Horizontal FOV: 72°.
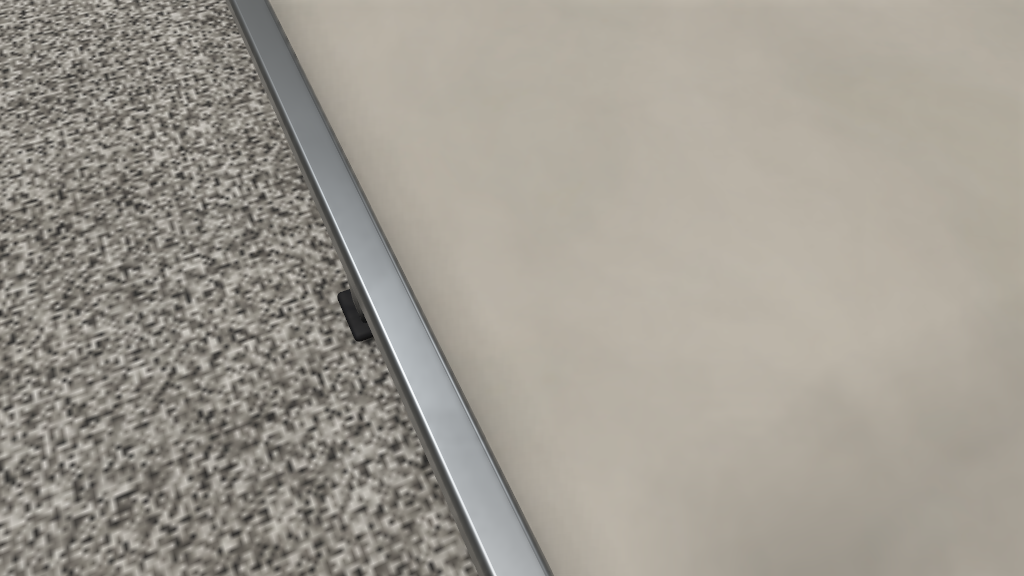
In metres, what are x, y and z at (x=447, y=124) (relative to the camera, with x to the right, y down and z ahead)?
(-0.049, -0.125, 0.539)

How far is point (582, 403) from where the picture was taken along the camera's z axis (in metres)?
0.412

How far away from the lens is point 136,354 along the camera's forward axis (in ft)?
4.345

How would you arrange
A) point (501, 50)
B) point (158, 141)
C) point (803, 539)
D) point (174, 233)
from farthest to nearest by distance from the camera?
point (158, 141)
point (174, 233)
point (501, 50)
point (803, 539)

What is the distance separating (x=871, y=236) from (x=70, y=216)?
1.564m

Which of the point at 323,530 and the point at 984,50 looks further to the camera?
the point at 323,530

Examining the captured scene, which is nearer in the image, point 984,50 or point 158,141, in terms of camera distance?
point 984,50

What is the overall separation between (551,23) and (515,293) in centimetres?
29.0

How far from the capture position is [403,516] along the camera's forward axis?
46.41 inches

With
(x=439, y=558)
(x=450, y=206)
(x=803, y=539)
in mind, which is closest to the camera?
(x=803, y=539)

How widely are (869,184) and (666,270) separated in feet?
0.606

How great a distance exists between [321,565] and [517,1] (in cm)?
91.2

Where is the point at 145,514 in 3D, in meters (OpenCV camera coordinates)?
(-0.602, 0.372, 1.159)

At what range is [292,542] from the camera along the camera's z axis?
1.146 meters

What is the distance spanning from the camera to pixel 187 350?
1335 mm

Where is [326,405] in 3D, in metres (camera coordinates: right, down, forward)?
(-0.338, 0.214, 1.285)

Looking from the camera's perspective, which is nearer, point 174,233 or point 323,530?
point 323,530

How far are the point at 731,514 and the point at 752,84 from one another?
1.200 ft

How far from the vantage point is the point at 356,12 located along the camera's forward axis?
0.613m

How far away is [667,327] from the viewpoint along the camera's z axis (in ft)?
1.459

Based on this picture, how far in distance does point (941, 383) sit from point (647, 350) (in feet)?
0.592

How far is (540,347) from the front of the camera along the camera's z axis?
43.2cm

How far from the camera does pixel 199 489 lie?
1.187 metres
